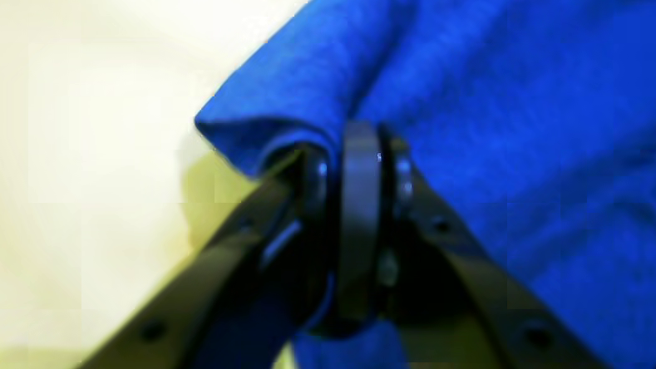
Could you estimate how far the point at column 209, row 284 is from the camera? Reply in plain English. The camera is separated from the point at column 209, row 284 by 74 mm.
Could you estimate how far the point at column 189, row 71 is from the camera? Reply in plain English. The camera is separated from the point at column 189, row 71 by 164 mm.
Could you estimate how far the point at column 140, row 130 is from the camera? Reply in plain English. The camera is separated from the point at column 140, row 130 by 157 mm.
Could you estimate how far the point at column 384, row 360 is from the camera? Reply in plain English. The camera is separated from the point at column 384, row 360 by 160 mm.
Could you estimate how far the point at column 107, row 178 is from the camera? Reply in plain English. The camera is separated from the point at column 107, row 178 by 153 mm.
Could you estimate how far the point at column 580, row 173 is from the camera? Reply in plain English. The camera is separated from the point at column 580, row 173 by 193 mm.
